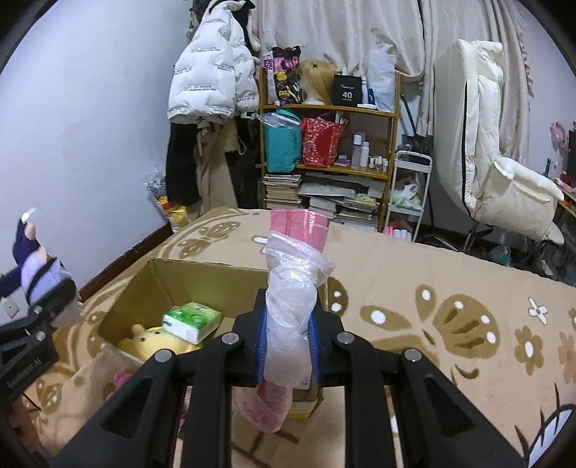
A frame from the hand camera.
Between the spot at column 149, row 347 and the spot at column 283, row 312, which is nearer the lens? The spot at column 283, row 312
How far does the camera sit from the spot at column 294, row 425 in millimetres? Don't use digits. One hundred ninety-three millimetres
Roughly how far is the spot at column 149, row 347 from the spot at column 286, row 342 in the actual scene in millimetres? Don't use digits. Two hundred twelve millimetres
